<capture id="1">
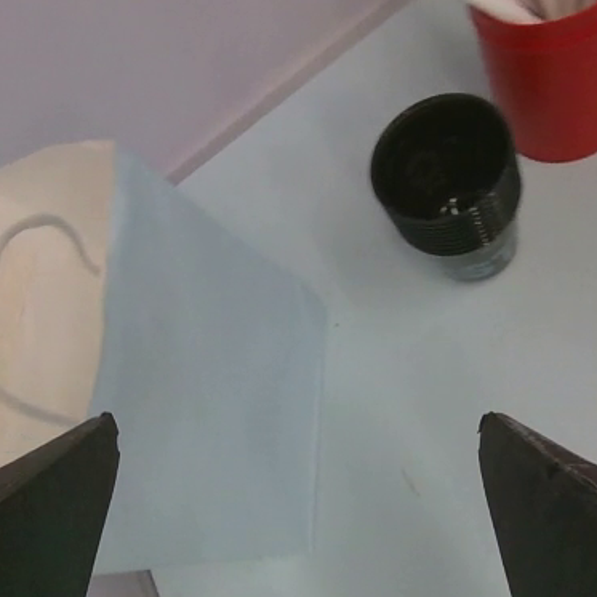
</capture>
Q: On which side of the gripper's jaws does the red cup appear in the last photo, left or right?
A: right
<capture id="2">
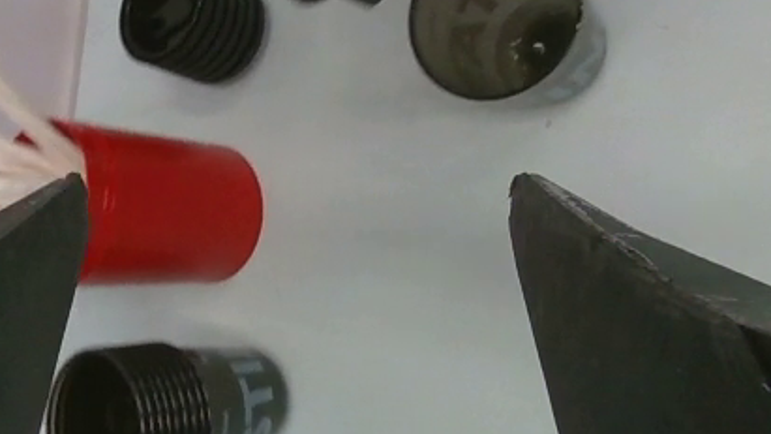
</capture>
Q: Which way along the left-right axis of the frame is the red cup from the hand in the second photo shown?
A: left
